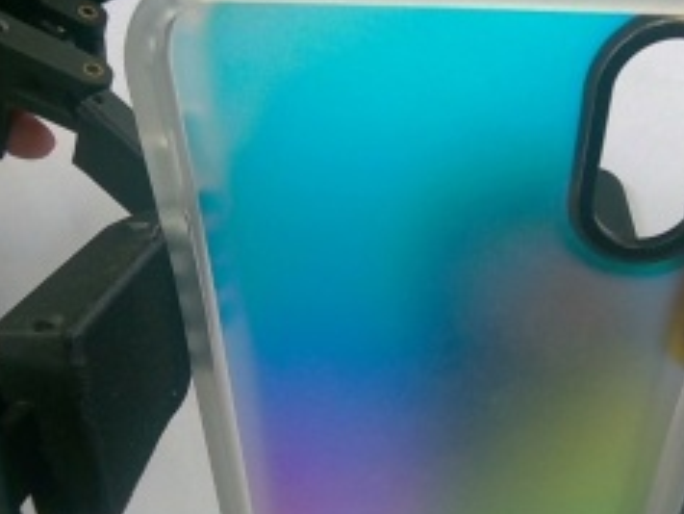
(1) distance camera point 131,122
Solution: 16.7 cm.
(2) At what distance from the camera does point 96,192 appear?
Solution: Maybe 33.3 cm.
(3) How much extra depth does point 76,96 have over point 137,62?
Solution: Roughly 9.1 cm farther from the camera.
